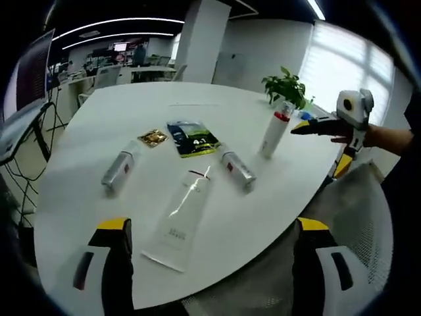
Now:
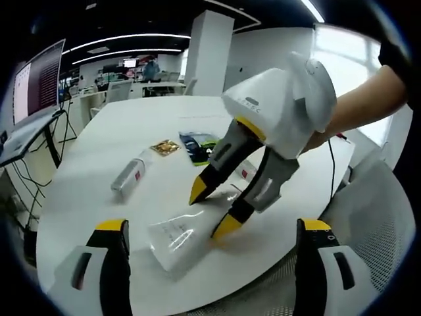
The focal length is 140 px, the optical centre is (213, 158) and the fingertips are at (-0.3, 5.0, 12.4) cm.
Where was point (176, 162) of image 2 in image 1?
[164, 154]
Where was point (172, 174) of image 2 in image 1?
[160, 166]
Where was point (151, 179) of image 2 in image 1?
[140, 171]
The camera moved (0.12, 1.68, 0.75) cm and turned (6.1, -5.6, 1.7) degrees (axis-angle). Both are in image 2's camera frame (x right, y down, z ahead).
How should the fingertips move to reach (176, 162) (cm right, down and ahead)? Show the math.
Match in image 1: (164, 154)
Lens distortion: small
With the camera's turn undone = (164, 154) rotated by (-6.1, 5.6, -1.7) degrees = (179, 170)
Parallax in y = 170 - 162 = 8 px, too small to triangulate
Estimated depth: about 30.6 cm
Right of the camera: about -8.3 cm
Down from the camera: about 1.0 cm
From the fingertips = (right, down, depth) - fingertips = (-8.3, 1.0, 30.6) - (-0.3, 5.0, 12.4) = (-8.0, -4.0, 18.2) cm
Would the fingertips close on that exact spot? no
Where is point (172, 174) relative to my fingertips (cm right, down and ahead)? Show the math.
Match in image 1: (160, 166)
Lens distortion: small
With the camera's turn undone = (160, 166) rotated by (-6.1, 5.6, -1.7) degrees = (175, 182)
Parallax in y = 182 - 174 = 8 px, too small to triangulate
Estimated depth: about 27.2 cm
Right of the camera: about -8.4 cm
Down from the camera: about 3.2 cm
From the fingertips = (right, down, depth) - fingertips = (-8.4, 3.2, 27.2) - (-0.3, 5.0, 12.4) = (-8.1, -1.8, 14.8) cm
Would the fingertips close on that exact spot? no
